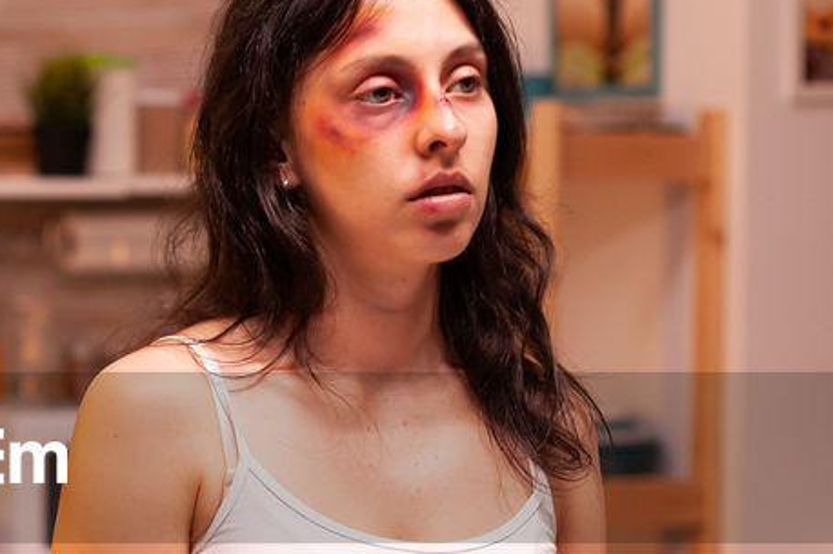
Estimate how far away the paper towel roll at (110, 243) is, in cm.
348.8
